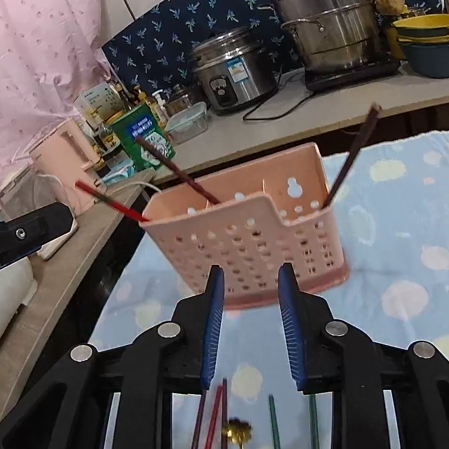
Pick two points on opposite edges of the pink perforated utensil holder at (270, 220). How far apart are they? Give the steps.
True size ≈ 15.9 cm
Edge pixels: (224, 170), (266, 304)
Size in pixels = √((266 − 224)² + (304 − 170)²) = 140 px
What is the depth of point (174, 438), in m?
0.218
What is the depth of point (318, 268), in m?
0.296
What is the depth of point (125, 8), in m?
1.069
